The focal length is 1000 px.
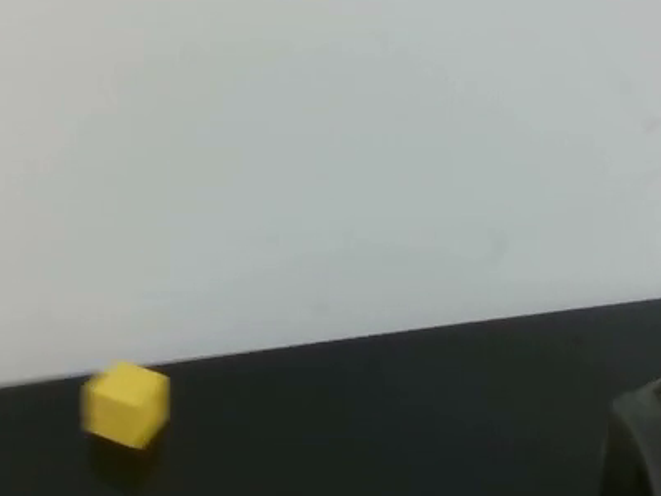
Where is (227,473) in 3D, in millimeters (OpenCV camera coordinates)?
(-63, 138, 615)

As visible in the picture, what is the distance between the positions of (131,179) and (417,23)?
20.5 cm

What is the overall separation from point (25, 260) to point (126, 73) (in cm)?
13.9

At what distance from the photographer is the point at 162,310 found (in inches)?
26.99

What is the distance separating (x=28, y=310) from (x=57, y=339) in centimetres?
3.2

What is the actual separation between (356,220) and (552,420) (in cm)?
19.2

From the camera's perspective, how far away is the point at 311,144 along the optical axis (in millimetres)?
655

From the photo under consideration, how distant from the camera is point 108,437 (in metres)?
0.627

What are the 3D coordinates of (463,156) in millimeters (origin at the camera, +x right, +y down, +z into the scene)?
(93, -64, 704)

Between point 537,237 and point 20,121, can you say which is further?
point 537,237

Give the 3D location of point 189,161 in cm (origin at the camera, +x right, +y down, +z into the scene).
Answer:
(-8.9, -5.5, 63.0)

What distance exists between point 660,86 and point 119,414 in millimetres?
442

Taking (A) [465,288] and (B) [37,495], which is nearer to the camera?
(B) [37,495]

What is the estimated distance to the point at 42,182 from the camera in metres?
0.603

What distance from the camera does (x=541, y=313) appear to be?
812mm

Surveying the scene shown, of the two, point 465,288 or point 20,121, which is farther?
point 465,288

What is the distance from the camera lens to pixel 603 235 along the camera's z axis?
79.5cm

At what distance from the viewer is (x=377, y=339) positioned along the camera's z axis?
0.752 metres

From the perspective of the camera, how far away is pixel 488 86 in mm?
680

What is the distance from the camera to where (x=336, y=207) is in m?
0.691

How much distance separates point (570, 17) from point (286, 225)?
0.235m
